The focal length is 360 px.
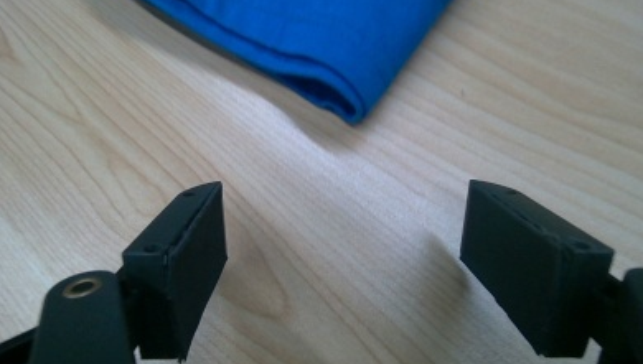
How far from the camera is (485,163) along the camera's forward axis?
125 millimetres

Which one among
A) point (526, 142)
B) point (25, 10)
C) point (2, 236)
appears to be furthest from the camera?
point (25, 10)

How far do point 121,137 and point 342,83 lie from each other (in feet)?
0.264

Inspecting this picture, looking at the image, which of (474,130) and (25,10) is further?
(25,10)

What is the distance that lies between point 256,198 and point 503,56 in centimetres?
11.6

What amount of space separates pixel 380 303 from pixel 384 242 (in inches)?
0.72

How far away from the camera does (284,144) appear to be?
12.6 cm

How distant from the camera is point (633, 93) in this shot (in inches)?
5.56

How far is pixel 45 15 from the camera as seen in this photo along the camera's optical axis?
0.152 m

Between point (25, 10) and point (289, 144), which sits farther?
point (25, 10)

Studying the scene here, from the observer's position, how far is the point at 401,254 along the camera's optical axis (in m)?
0.110

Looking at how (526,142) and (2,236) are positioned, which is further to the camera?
(526,142)

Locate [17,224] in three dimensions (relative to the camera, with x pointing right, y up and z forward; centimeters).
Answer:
(-9.6, -1.4, 10.9)

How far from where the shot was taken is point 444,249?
0.111 meters

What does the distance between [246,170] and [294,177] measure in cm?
1.6

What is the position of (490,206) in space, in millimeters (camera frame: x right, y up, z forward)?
(38, -6, 82)

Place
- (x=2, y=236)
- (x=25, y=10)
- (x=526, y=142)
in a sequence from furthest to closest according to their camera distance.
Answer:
(x=25, y=10) > (x=526, y=142) > (x=2, y=236)

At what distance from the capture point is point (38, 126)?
125 mm

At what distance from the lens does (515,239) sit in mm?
75

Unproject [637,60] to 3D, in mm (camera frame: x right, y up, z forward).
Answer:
(128, 50, 149)

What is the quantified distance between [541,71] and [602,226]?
0.065 m

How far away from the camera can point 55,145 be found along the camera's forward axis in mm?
122

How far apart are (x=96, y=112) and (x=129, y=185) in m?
0.035
